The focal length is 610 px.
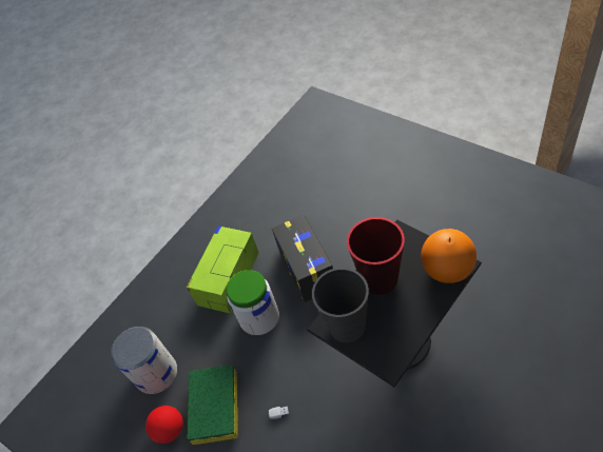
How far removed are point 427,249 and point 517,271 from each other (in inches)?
11.34

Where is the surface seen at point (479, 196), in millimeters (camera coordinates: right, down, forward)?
(347, -58, 1173)

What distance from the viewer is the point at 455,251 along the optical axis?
33.11 inches

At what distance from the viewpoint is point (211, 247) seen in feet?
3.67

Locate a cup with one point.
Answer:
[342,299]

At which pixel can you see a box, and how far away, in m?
(302, 254), 1.065 m

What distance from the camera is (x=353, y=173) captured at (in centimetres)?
125.9

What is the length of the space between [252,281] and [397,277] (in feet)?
0.82

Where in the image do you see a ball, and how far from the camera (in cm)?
(163, 425), 94.3 cm

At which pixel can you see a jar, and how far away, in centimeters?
(252, 302), 98.4 centimeters

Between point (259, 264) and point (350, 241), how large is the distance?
34.5 cm

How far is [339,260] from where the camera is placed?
1135mm

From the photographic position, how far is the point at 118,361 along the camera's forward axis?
957mm

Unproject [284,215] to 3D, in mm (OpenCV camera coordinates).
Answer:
(-34, -21, 1222)

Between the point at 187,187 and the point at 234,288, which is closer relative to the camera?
the point at 234,288

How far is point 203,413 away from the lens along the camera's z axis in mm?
971

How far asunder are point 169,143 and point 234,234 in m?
1.54

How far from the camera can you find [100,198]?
2.43 m

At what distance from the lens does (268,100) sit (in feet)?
8.62
